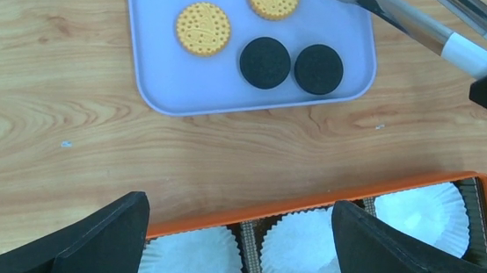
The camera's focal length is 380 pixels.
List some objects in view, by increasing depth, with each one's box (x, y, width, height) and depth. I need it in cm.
1. round yellow cracker: [176, 2, 55, 54], 33.7 cm
2. black round cookie: [239, 37, 52, 53], 34.1 cm
3. black round cookie: [294, 44, 50, 51], 34.6 cm
4. white paper cupcake liner: [374, 183, 95, 74], 36.1 cm

